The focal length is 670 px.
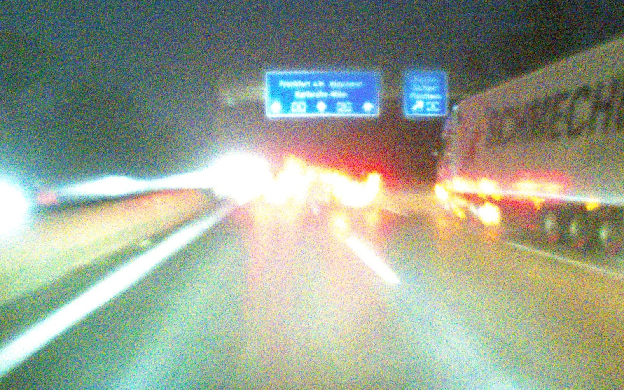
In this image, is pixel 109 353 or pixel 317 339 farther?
pixel 317 339

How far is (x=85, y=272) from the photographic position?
10.2 meters

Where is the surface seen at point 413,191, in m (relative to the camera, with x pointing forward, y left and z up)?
(54.82, -8.33, 0.25)

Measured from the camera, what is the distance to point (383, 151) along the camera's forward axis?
54.8m

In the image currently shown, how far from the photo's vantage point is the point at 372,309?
781cm

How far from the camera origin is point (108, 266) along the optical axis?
36.0 ft

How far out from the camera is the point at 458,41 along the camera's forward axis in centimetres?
5339

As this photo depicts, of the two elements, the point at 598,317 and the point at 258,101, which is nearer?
the point at 598,317

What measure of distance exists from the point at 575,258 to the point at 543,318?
6014 mm

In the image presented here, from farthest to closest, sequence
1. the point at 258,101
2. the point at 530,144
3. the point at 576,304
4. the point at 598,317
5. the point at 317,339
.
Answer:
1. the point at 258,101
2. the point at 530,144
3. the point at 576,304
4. the point at 598,317
5. the point at 317,339

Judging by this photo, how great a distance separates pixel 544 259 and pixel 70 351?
364 inches

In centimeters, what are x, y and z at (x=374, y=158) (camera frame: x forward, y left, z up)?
(5423, -510, 286)

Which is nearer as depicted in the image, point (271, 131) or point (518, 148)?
point (518, 148)

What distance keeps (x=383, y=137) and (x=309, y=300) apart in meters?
46.6

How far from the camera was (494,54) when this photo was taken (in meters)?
53.1

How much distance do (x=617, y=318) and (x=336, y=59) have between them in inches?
1873

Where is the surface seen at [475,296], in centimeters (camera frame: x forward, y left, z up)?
(871, -212, -125)

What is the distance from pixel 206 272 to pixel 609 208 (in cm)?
778

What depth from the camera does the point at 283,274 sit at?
10.4m

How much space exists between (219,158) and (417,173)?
1625 centimetres

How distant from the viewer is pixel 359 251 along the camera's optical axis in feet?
44.6

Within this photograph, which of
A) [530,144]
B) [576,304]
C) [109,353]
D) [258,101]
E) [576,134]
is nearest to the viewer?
[109,353]

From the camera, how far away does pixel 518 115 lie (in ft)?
58.0
